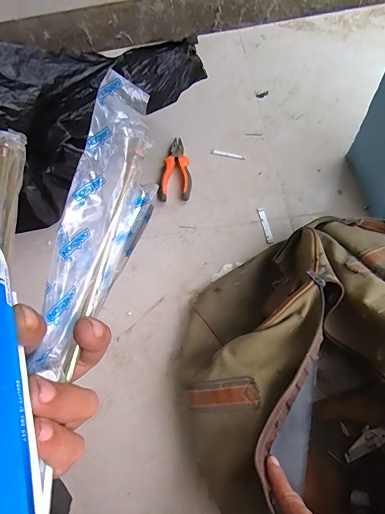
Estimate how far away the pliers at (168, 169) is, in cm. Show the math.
Edge pixels: (176, 137), (165, 201)
Real size parallel to the image plane ~ 13.6 cm
Size in the image = sqrt((176 - 165)**2 + (201 - 137)**2) = 65 px
Focal length ~ 350 px
Distance from the camera = focal length * real size / size in the image = 350 * 13.6 / 65 = 73.2 cm
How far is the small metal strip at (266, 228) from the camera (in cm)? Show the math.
Edge pixels: (259, 208), (271, 243)
Real size parallel to the image plane ~ 7.0 cm
Size in the image = sqrt((271 - 259)**2 + (243 - 208)**2) = 37 px
Distance from the camera = focal length * real size / size in the image = 350 * 7.0 / 37 = 66.2 cm
